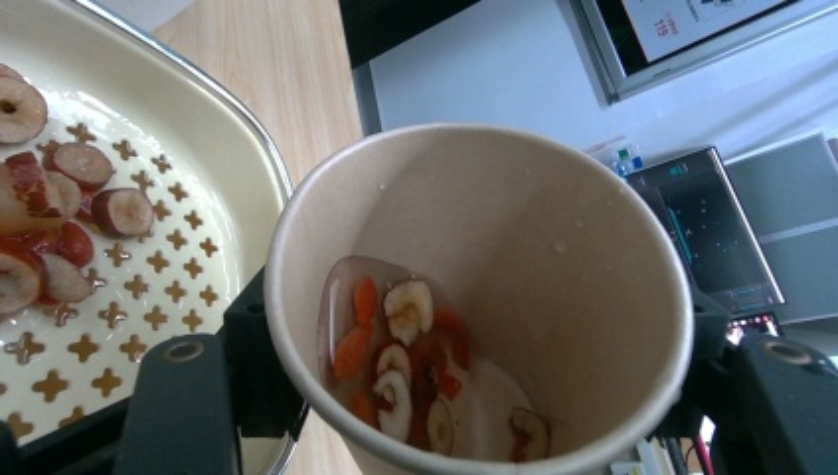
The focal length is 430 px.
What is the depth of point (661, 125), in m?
1.356
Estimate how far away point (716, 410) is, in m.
0.067
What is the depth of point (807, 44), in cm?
115.6
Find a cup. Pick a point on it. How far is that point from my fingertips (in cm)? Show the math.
Where the fingertips would meet: pixel (452, 262), depth ≈ 11.2 cm
Cup: pixel (473, 202), depth ≈ 10.7 cm
Forward = object depth - fingertip depth = 10.7 - 11.2 = -0.5 cm
Right of the fingertips ≈ 0.5 cm
Down from the fingertips ≈ -1.5 cm
Distance = √(forward² + right² + down²) = √((-0.5)² + 0.5² + (-1.5)²) = 1.7 cm
